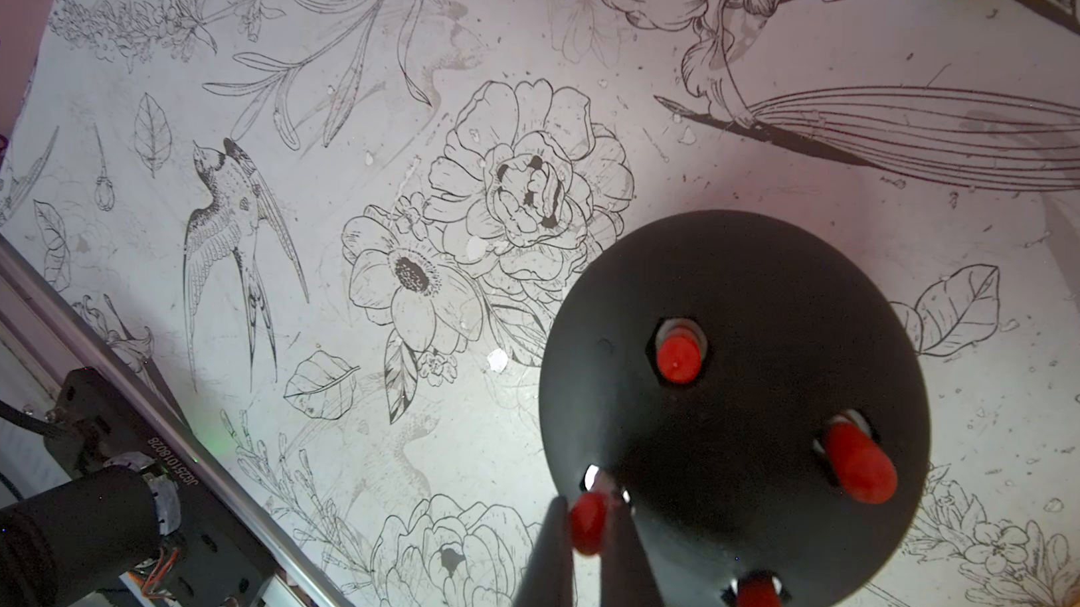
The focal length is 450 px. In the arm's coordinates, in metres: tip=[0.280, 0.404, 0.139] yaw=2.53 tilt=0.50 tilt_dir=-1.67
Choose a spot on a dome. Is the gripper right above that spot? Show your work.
Dome: at (754, 290)
Spot straight below the gripper: (601, 490)
Offset right in the image ≈ 0.034 m
Offset up in the image ≈ 0.045 m
Image right, in the arm's axes = (cos(yaw), sin(yaw)) = (cos(2.53), sin(2.53)) = (-0.819, 0.574)
Image up, in the arm's axes = (-sin(yaw), cos(yaw)) = (-0.574, -0.819)
Move = offset right * image right + offset up * image up = 0.034 * (-0.819, 0.574) + 0.045 * (-0.574, -0.819) = (-0.054, -0.017) m
Target = tip + move = (0.280, 0.404) + (-0.054, -0.017) = (0.226, 0.387) m
Length of the move = sqrt((-0.054)^2 + (-0.017)^2) = 0.057 m
Lined up (within 0.02 m)? 0.057 >= 0.02, so no
